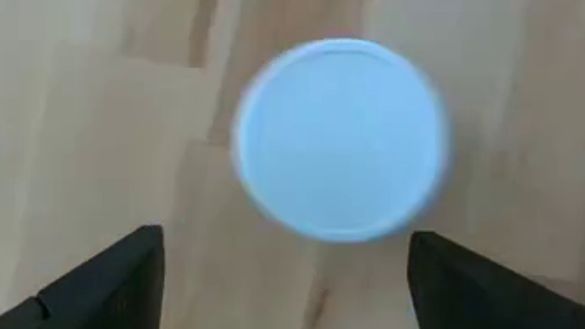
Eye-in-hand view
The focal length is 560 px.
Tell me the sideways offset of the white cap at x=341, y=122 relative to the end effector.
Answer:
right by 0.6 cm
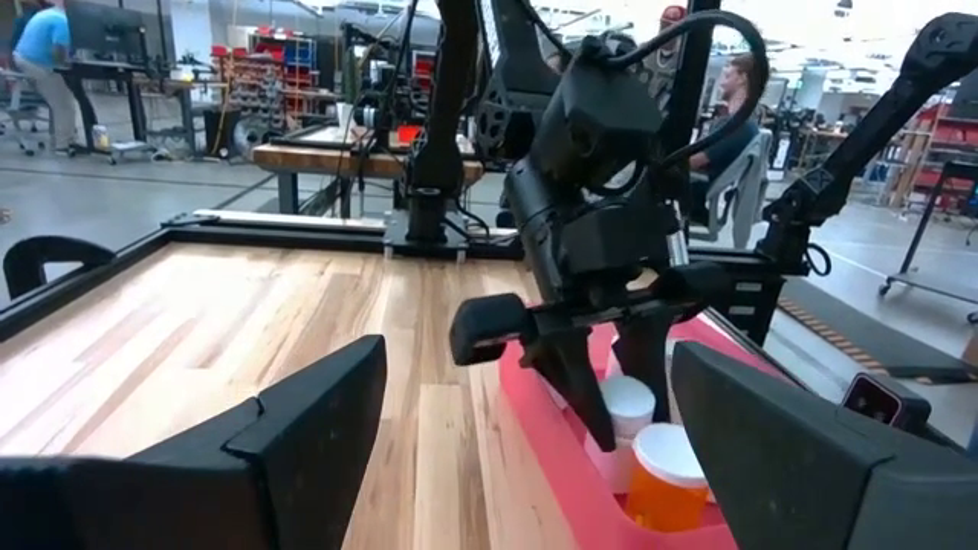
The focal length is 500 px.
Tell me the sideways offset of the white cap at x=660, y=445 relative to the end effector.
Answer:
right by 8.5 cm
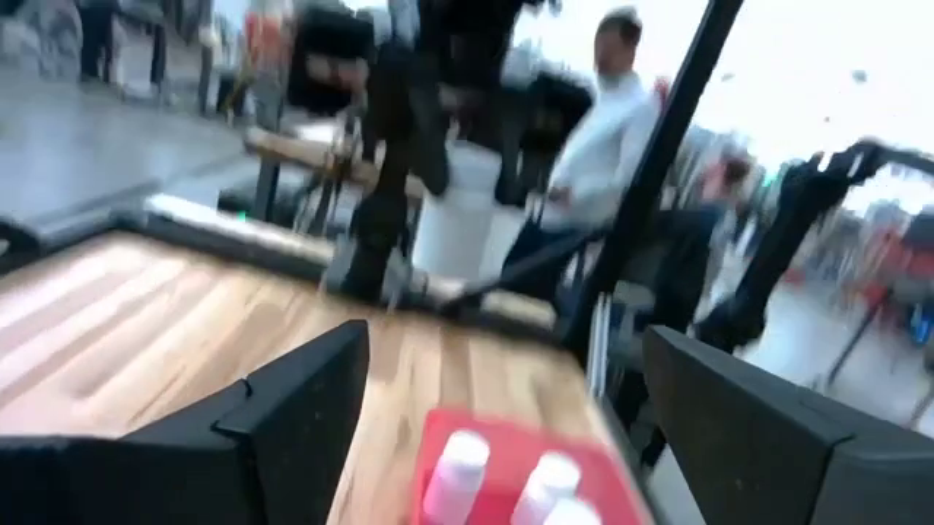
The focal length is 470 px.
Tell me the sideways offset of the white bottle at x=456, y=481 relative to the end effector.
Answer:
left by 2.2 cm
